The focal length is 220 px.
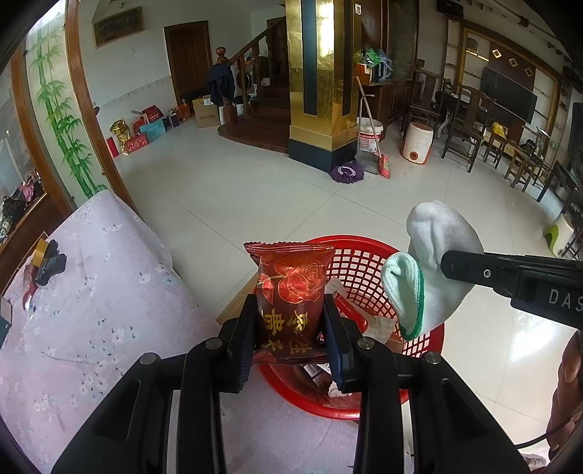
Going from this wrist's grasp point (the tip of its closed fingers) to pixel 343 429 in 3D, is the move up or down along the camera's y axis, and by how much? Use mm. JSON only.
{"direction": "down", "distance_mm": 138}

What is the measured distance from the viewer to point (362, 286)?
305 millimetres

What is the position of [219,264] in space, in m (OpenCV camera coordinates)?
(-0.409, 0.128, 1.255)

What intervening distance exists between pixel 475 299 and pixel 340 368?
1440 mm

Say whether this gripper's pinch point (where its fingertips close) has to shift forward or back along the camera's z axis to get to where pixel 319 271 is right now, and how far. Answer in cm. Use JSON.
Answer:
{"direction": "back", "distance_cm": 1.9}

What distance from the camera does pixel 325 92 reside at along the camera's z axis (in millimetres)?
1377

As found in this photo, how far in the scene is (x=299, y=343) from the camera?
0.10 meters

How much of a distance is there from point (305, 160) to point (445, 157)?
1.85 metres

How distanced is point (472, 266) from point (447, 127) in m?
3.70

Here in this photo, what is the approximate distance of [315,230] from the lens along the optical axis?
139.5 cm

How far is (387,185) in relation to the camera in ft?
5.58

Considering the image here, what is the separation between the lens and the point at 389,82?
176.1 cm

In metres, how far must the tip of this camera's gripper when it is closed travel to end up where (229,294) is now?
1.07

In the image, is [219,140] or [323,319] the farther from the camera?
[219,140]

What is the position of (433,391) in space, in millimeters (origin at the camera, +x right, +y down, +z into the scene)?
(44, 46, 47)

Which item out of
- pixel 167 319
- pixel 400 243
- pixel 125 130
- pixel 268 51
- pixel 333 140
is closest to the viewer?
pixel 167 319

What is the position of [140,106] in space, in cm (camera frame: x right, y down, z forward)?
(-272.8, -247.1, 284.5)

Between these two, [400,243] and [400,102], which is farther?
[400,102]

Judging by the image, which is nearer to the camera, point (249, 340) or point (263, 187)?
point (249, 340)

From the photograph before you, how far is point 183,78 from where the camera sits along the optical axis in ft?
10.41

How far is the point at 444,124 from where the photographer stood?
94.74 inches

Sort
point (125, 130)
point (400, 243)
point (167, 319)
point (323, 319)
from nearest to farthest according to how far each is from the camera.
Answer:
point (323, 319), point (167, 319), point (400, 243), point (125, 130)

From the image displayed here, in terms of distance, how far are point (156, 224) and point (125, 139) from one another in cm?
273.4

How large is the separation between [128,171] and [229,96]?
1.66 metres

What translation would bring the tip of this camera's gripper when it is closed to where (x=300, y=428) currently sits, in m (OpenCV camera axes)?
(0.010, 0.134, 0.021)

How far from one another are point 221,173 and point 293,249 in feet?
6.72

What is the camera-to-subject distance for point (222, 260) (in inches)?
50.09
